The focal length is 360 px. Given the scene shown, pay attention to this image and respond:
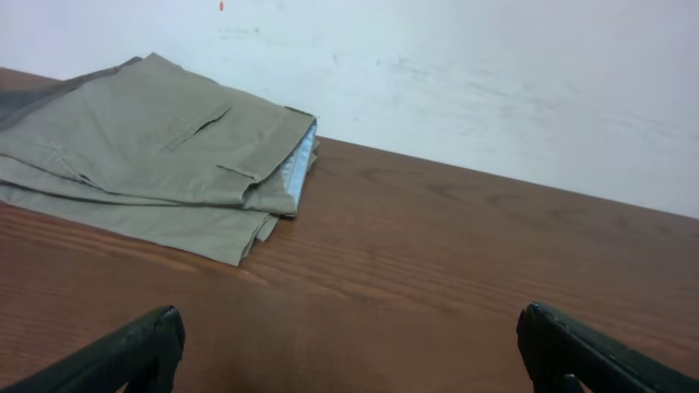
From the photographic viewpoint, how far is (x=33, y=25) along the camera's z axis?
1.723ft

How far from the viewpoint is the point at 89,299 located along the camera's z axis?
0.263 meters

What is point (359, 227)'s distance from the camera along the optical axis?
0.417 meters

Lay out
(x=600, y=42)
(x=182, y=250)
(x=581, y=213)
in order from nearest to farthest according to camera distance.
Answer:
(x=182, y=250)
(x=600, y=42)
(x=581, y=213)

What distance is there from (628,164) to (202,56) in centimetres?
74.2

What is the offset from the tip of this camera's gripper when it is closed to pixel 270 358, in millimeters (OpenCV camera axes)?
(-58, 84, 161)

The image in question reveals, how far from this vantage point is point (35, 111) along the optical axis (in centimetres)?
39.8

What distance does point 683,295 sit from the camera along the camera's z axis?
1.477 ft

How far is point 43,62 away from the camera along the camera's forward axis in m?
0.555

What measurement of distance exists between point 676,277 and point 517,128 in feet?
0.996

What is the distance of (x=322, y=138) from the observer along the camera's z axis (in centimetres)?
60.3

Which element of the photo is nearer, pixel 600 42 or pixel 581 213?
pixel 600 42

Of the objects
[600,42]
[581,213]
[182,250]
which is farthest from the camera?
[581,213]

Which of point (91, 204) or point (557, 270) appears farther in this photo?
point (557, 270)

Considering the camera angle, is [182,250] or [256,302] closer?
[256,302]

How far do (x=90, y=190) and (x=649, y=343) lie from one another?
0.582 meters

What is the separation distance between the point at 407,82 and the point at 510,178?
26.2 cm

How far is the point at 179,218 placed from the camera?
0.344 metres

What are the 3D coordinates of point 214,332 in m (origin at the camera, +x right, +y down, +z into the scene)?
(-0.103, 0.101, 0.264)

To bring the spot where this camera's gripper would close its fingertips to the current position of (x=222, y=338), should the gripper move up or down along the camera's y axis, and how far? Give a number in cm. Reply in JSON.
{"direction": "down", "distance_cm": 7.1}

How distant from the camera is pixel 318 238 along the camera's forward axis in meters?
0.382

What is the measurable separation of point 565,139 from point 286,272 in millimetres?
529

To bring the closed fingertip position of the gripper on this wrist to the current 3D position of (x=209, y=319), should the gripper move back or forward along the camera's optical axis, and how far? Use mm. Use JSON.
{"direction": "forward", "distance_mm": 177}

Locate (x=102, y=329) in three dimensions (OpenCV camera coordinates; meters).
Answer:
(-0.176, 0.093, 0.246)

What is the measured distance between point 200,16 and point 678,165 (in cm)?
83.4

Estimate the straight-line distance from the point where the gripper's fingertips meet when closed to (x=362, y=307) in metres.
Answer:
0.231

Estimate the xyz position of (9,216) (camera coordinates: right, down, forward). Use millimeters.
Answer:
(-304, 17, 311)
